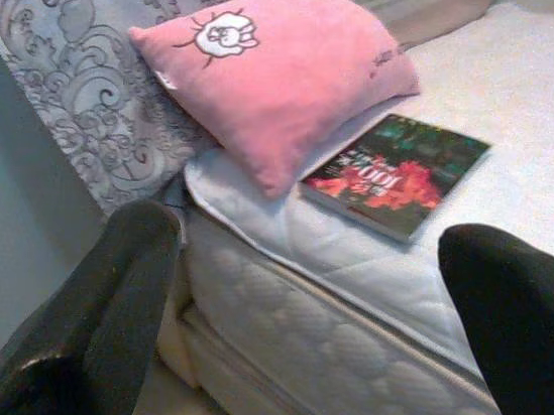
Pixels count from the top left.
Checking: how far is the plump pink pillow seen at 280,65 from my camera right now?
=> 0.489 m
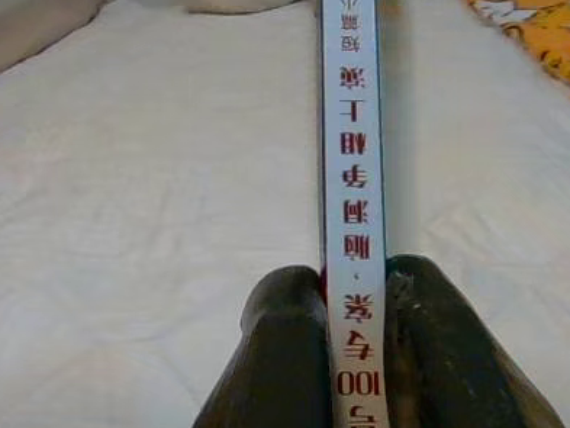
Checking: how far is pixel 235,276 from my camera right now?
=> 0.427 m
